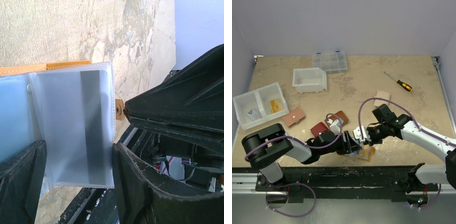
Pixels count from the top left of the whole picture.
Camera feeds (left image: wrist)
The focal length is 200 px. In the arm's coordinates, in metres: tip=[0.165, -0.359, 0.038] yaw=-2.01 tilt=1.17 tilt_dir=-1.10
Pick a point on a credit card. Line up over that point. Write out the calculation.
Credit card: at (94, 126)
Where the gripper would land: (78, 146)
Gap right in the picture ≈ -0.003 m
Gap up in the picture ≈ 0.016 m
Picture right, in the arm's axes = (cos(yaw), sin(yaw)) = (cos(-2.01), sin(-2.01)) = (-0.425, -0.905)
Picture up, in the arm's axes = (-sin(yaw), cos(yaw)) = (0.905, -0.425)
Move = gap right · picture right + gap up · picture up = -0.003 · (-0.425, -0.905) + 0.016 · (0.905, -0.425) = (0.016, -0.004) m
Target = tip + move = (0.165, -0.359) + (0.016, -0.004) = (0.181, -0.363) m
Distance to move = √(0.016² + (-0.004)²) = 0.016 m
Lined up before moving (within 0.02 m)? 0.016 < 0.02, so yes
